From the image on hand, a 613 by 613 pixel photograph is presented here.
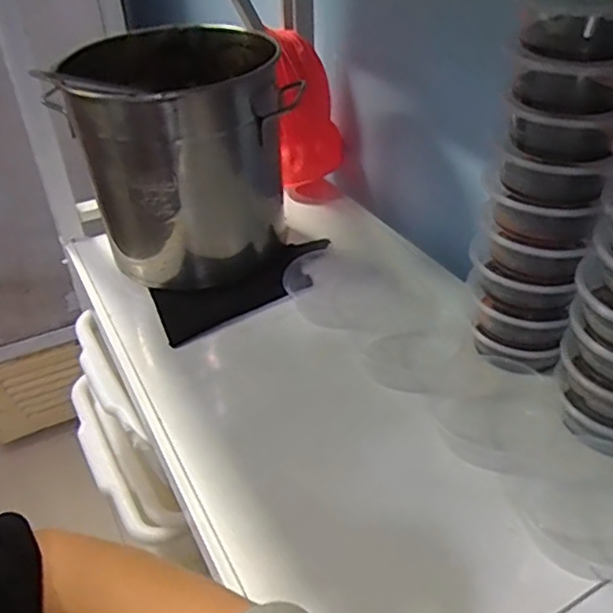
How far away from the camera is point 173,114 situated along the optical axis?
0.619 metres

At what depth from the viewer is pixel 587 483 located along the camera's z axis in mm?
510

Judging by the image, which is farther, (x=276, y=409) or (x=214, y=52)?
(x=214, y=52)

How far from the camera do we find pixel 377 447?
0.565 metres

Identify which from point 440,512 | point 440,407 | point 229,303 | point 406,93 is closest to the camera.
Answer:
point 440,512

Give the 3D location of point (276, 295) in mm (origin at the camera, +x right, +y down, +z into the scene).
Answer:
(-35, -13, 732)

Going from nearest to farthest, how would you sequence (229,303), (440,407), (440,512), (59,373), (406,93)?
(440,512) < (440,407) < (229,303) < (406,93) < (59,373)

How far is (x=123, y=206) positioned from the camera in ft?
2.287

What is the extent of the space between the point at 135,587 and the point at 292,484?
0.267 m

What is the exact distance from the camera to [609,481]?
0.508 meters

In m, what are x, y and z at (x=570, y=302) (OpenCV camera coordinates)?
(0.231, -0.003, 0.550)

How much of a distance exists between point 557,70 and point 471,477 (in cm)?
33.2

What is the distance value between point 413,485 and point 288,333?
227mm

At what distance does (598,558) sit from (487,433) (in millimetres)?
130

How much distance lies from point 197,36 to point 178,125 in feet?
0.590

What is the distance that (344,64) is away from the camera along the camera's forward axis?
87.6 cm

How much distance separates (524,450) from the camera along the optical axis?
53.7 centimetres

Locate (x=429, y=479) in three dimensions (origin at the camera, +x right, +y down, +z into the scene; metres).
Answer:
(0.105, 0.147, 0.534)

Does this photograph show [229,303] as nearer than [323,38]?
Yes

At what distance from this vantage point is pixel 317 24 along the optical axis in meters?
0.843

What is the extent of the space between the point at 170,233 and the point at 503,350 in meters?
0.385

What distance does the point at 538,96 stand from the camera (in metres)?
0.500

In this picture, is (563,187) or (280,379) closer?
(563,187)
